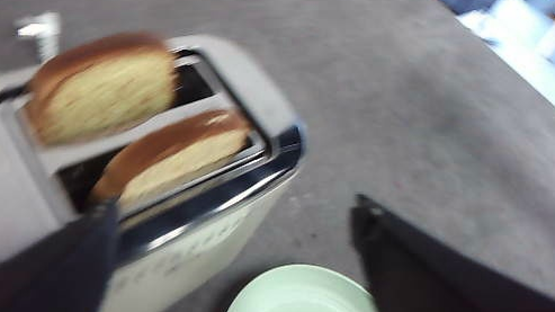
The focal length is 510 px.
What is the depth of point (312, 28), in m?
0.82
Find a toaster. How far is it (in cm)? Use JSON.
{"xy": [1, 188], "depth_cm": 29.6}
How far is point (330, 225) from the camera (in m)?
0.58
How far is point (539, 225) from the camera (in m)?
0.69
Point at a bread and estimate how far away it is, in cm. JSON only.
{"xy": [105, 86], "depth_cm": 33.3}
